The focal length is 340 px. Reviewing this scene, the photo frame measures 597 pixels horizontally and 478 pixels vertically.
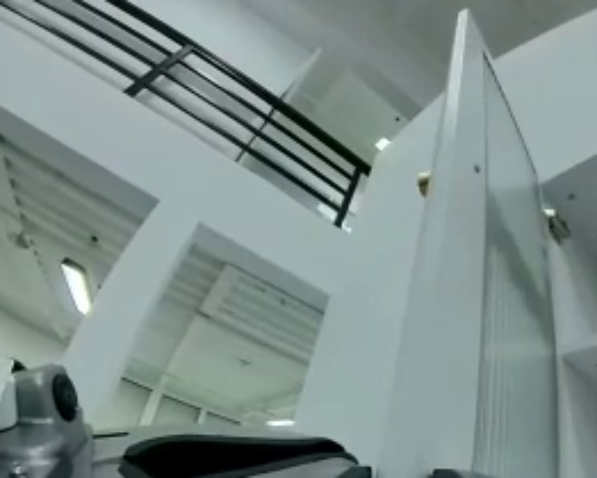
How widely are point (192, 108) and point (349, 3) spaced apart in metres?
2.275

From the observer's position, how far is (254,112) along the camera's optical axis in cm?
251.7

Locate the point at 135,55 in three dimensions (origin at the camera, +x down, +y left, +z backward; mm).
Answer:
(-1175, 1078, -2185)

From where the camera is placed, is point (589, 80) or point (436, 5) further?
point (436, 5)

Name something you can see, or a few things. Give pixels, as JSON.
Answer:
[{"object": "door", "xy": [447, 262]}]

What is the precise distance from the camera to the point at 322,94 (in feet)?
12.073

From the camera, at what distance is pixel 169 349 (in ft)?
12.003

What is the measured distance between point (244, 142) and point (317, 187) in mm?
577

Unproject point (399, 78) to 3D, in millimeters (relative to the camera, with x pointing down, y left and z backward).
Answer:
(-1677, -947, -3371)

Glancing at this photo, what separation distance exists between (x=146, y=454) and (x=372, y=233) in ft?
5.813

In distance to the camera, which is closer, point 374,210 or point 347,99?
point 374,210

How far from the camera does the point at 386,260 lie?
1.485 meters

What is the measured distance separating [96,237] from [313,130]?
5.995 feet

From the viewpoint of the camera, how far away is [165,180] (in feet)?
5.690

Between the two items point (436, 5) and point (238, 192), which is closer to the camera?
point (238, 192)

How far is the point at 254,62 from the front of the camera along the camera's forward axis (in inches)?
119.24

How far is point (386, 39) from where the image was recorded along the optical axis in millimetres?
3501

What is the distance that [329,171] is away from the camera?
2.617 metres
